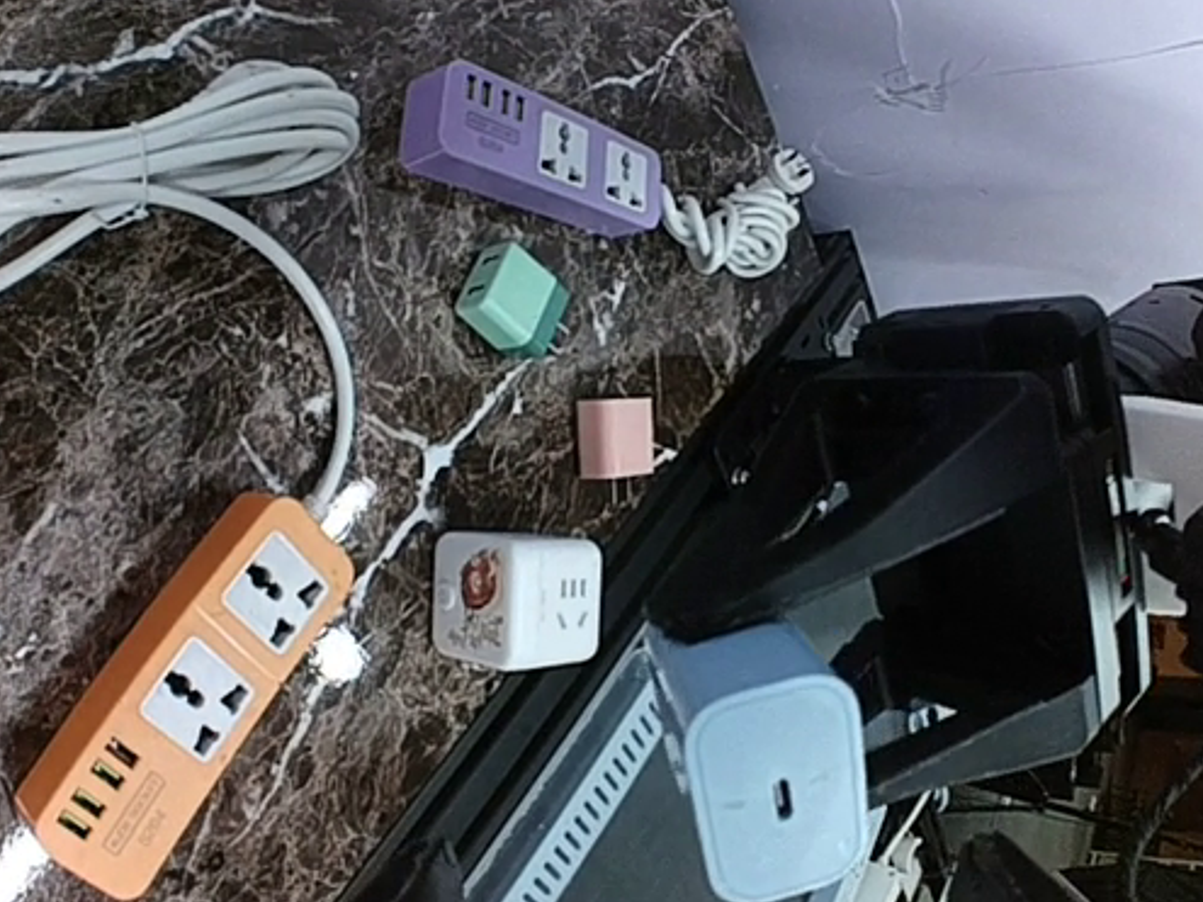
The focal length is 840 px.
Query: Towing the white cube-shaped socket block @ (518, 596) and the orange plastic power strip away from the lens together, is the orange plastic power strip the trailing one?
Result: yes
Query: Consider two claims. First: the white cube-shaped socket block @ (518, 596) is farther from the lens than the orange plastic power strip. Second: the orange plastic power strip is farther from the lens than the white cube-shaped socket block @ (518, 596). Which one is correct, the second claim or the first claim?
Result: the first claim
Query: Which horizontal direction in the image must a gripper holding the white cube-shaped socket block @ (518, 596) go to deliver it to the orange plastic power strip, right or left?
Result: left
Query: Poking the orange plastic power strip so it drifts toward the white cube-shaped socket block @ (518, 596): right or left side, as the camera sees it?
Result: left
